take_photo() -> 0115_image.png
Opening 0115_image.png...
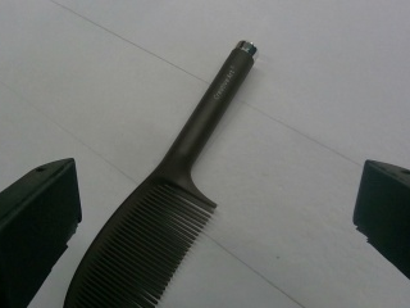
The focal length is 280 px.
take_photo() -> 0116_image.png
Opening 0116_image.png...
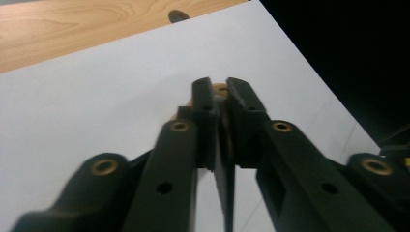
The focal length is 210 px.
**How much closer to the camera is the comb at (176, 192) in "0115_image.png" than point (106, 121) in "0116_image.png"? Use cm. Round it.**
7 cm

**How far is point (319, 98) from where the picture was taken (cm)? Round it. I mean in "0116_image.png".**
approximately 48 cm

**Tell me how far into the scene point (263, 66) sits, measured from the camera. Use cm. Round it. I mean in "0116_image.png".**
approximately 42 cm

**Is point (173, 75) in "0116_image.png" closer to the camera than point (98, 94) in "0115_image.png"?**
nope

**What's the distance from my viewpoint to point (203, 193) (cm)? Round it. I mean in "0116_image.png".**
approximately 26 cm

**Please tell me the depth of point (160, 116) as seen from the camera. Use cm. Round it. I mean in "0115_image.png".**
approximately 20 cm

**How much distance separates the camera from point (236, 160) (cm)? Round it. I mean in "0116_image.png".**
approximately 9 cm

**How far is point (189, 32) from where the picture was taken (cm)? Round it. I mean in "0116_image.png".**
approximately 36 cm

